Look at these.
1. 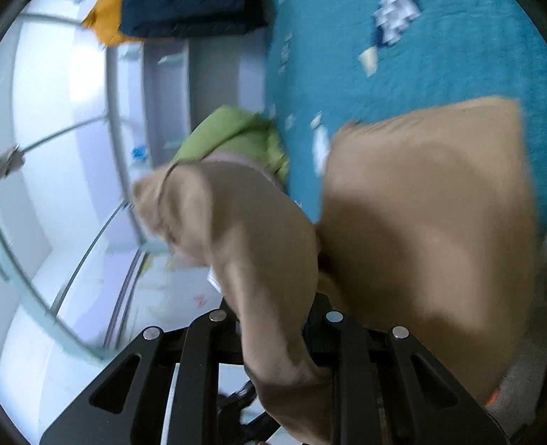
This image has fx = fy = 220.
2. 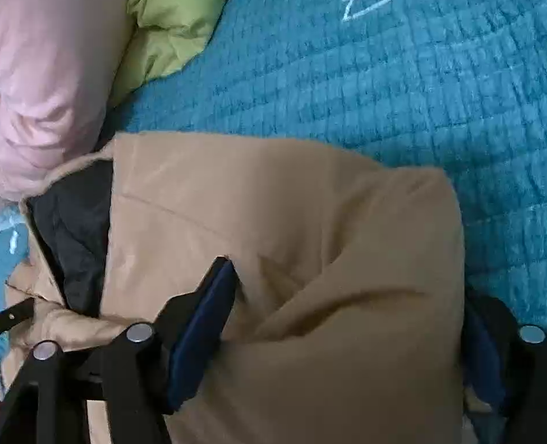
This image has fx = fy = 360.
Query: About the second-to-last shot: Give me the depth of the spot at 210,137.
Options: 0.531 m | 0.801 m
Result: 0.801 m
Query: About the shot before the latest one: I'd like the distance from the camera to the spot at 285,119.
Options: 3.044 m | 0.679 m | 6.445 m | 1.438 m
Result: 0.679 m
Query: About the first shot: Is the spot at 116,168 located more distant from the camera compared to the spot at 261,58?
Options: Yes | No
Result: Yes
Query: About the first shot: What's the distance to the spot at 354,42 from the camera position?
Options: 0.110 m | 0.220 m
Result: 0.220 m
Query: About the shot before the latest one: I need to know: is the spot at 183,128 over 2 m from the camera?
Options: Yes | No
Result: No
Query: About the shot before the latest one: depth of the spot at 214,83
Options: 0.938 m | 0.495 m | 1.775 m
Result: 0.938 m
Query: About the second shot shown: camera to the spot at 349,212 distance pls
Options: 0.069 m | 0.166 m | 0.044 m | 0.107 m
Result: 0.107 m
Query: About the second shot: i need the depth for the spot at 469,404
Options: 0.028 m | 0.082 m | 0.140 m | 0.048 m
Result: 0.082 m
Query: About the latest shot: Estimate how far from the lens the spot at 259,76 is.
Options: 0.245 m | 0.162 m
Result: 0.162 m
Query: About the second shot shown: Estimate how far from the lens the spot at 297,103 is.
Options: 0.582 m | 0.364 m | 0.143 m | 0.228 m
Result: 0.143 m
